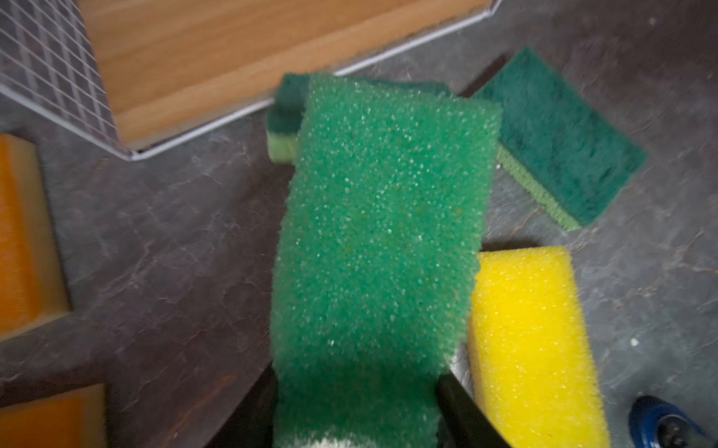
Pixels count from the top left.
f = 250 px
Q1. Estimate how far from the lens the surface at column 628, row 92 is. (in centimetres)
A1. 21

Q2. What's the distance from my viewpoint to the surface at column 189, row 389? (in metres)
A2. 0.16

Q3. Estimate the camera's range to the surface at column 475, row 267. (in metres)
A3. 0.09

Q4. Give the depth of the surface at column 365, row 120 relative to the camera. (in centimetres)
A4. 9

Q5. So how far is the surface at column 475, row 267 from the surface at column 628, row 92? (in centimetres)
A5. 26

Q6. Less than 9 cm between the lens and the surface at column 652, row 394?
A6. no

